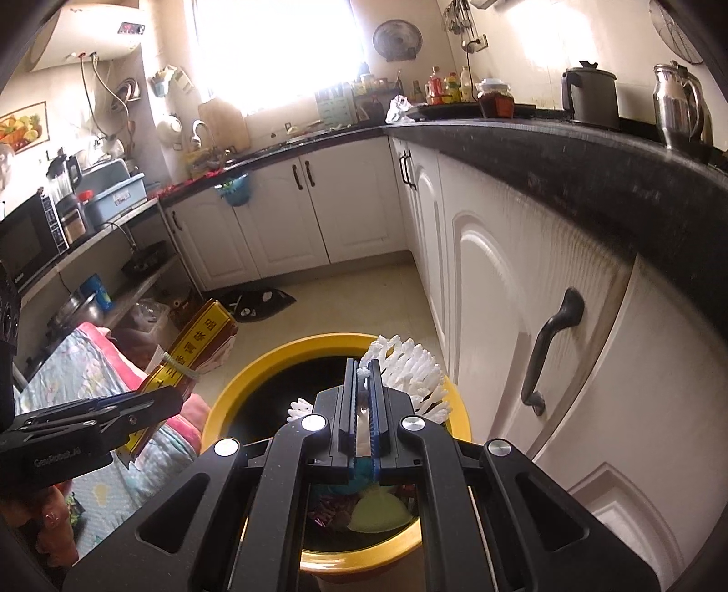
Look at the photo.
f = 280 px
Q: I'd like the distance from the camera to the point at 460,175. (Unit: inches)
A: 12.7 in
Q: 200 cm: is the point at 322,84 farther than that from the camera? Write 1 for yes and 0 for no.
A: 0
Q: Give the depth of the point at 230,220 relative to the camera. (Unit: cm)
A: 131.4 cm
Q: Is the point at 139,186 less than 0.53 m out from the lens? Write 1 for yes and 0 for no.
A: 0
